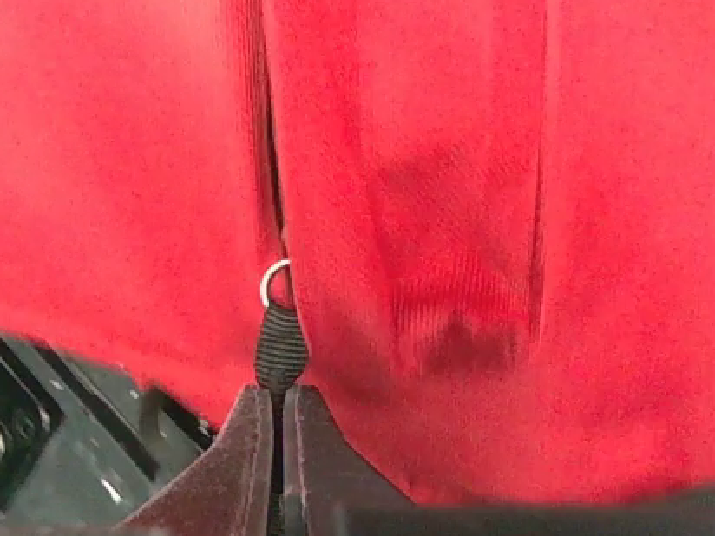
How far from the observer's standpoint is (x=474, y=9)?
0.19 metres

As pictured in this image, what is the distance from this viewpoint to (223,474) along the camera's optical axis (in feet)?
0.31

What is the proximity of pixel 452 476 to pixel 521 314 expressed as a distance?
47 mm

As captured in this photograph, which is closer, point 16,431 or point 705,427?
point 705,427

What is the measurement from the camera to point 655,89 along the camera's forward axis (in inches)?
7.30

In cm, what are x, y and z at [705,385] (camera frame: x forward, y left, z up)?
(19.1, -8.5, -2.9)

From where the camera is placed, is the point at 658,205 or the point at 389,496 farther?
the point at 658,205

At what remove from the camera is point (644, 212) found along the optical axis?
0.620 feet

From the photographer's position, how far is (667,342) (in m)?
0.19

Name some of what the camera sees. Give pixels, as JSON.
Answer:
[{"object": "small metal ring", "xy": [275, 283]}]

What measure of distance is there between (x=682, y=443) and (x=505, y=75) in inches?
4.04

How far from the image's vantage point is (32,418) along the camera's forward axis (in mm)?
322

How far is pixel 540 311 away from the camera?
198 millimetres

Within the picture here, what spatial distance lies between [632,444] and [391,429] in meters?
0.06

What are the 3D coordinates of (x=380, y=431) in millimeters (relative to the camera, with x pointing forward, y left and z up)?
(202, -6, -44)

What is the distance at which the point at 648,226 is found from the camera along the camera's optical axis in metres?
0.19

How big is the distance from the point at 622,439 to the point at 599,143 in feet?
0.25
